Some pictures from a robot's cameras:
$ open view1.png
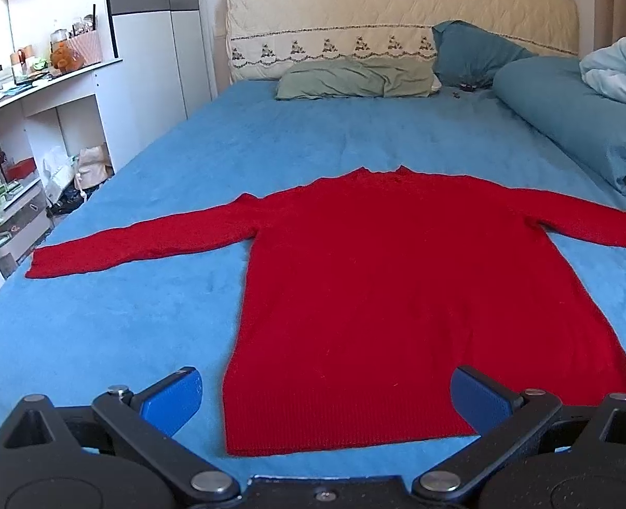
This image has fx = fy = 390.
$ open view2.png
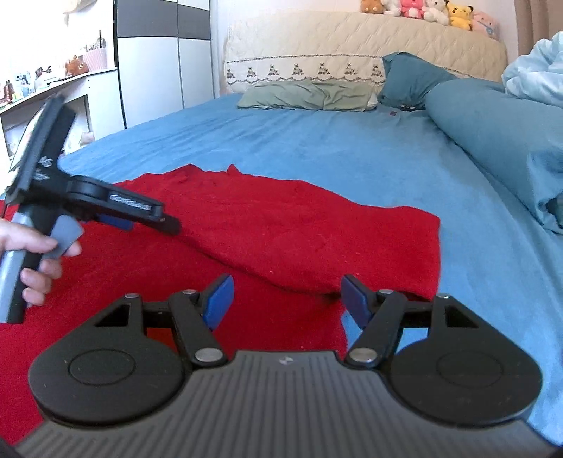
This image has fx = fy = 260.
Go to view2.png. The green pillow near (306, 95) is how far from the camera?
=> About 107.3 centimetres
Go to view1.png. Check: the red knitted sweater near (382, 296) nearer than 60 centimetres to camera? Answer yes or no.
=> Yes
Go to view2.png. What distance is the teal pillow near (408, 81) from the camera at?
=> About 104.1 centimetres
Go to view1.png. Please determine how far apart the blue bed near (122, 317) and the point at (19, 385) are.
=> About 16.5 centimetres
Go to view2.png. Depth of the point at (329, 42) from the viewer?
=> About 119.7 centimetres
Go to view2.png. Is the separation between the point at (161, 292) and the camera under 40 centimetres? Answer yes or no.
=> Yes
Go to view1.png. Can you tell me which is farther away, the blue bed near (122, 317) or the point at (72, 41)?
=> The point at (72, 41)
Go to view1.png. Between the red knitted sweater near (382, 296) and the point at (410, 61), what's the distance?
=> About 138.7 centimetres
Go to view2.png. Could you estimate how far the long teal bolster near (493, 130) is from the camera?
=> About 34.7 centimetres
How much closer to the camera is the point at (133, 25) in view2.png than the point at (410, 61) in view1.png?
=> 55.9 centimetres
